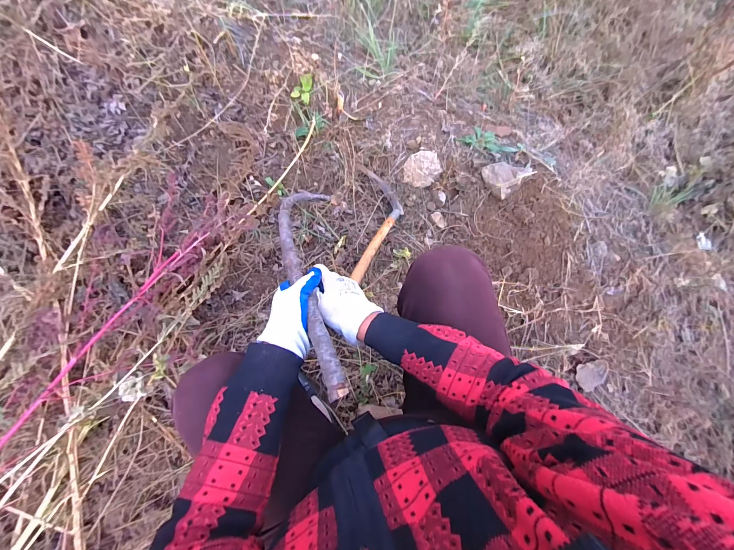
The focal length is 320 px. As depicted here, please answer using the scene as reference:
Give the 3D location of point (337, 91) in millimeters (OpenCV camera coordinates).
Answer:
(-89, -554, 961)

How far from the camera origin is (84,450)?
28.44 inches

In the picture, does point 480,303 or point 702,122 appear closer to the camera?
point 480,303

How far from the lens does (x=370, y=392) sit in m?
0.839

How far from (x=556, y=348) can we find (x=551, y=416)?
0.640 m

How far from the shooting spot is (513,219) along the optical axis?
88.5cm

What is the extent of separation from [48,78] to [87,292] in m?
0.792

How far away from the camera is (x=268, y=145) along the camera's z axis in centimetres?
98.8

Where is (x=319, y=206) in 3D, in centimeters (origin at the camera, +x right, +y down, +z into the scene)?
(-13.9, -19.8, 92.2)

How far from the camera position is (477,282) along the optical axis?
46.0 cm

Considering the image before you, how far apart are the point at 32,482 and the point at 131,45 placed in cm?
119.9

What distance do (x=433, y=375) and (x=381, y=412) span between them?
1.505 feet

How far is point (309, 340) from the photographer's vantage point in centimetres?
44.8

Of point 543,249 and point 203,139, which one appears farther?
point 203,139

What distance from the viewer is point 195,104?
38.67 inches

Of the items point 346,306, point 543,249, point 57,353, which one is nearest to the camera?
point 346,306

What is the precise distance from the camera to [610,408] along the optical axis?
80.5cm

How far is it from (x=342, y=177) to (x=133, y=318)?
655mm

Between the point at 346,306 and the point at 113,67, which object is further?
the point at 113,67

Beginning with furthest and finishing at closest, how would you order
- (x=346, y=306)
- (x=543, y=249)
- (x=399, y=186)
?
(x=399, y=186) → (x=543, y=249) → (x=346, y=306)

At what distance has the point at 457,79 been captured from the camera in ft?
3.429

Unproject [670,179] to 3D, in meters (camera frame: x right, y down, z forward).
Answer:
(0.925, -0.289, 0.970)

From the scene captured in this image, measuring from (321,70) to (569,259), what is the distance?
0.913 m
